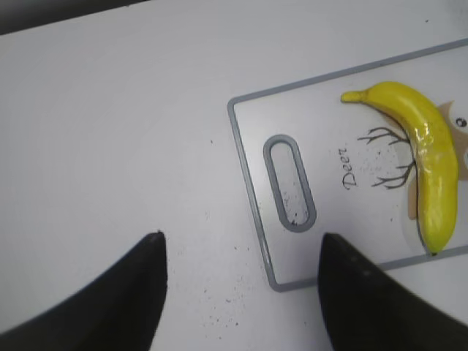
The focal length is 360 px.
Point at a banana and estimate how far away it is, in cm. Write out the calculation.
Location: (426, 128)
Edges: (377, 84), (456, 219)
Apparent size = sqrt((456 - 377)**2 + (219 - 84)**2) = 156 px
True size ~ 15.3 cm
Depth = focal length * true size / apparent size = 360 * 15.3 / 156 = 35.3 cm
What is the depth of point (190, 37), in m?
0.435
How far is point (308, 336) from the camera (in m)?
0.380
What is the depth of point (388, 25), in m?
0.410
